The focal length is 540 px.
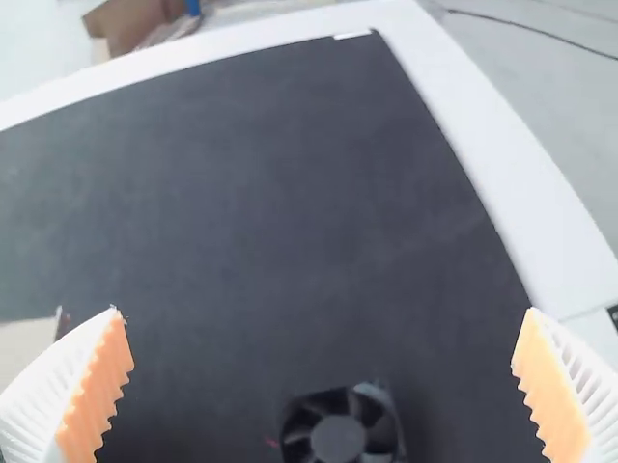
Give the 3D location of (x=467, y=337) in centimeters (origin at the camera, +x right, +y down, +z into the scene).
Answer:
(13.7, 8.5, 45.9)

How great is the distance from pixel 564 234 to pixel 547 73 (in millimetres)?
2046

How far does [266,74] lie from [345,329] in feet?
1.58

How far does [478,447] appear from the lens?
38.7cm

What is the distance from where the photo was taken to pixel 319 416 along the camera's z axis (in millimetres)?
397

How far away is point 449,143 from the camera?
642 millimetres

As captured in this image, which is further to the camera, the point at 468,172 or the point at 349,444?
the point at 468,172

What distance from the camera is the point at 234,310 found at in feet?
1.67

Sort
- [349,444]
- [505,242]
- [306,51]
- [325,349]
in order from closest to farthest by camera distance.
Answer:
[349,444]
[325,349]
[505,242]
[306,51]

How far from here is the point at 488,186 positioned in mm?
597

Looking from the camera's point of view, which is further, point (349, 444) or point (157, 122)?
point (157, 122)

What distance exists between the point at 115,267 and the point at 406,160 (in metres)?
0.36

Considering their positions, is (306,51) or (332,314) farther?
(306,51)

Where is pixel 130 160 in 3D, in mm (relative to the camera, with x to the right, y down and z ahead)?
(-258, -115, 695)

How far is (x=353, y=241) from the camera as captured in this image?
1.806 feet

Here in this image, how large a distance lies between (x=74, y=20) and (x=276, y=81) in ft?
8.61

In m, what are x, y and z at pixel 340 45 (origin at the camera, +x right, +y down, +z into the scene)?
(0.040, -0.331, 0.840)

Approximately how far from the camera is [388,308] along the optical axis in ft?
1.61

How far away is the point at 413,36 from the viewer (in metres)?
0.86

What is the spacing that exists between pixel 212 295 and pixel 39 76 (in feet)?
9.54

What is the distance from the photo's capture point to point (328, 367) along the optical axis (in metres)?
0.46

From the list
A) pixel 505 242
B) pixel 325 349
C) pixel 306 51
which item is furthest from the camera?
pixel 306 51

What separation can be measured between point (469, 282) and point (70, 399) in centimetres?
45.0
